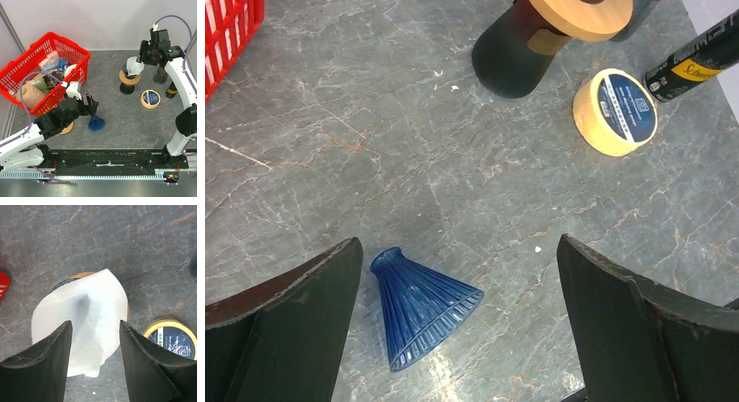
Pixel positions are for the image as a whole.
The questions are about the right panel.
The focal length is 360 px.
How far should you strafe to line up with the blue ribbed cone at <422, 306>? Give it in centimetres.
Left 3.0 cm.
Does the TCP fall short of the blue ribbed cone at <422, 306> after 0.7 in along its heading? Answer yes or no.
Yes.
